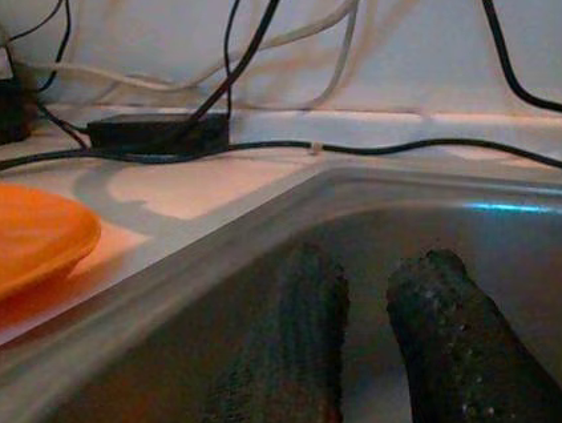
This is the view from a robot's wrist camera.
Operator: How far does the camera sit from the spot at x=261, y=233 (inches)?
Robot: It's about 12.7 inches away.
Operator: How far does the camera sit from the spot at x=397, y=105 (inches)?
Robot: Somewhere near 18.6 inches.
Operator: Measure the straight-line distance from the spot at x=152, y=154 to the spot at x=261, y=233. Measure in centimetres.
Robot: roughly 24.7 centimetres
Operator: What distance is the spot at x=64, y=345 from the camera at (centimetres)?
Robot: Around 21.4 centimetres.
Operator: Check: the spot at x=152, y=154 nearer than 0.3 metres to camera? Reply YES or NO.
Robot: NO
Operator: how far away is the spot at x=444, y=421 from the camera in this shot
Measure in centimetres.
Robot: Around 6.4 centimetres.
